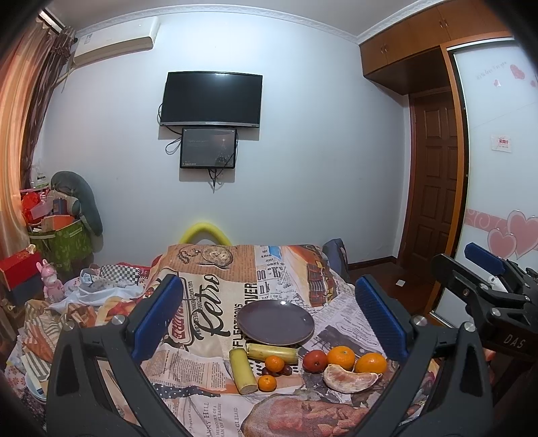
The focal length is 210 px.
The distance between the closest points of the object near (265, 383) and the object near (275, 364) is 20 millimeters.
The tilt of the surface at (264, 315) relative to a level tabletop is 6 deg.
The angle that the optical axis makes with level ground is 12 deg.
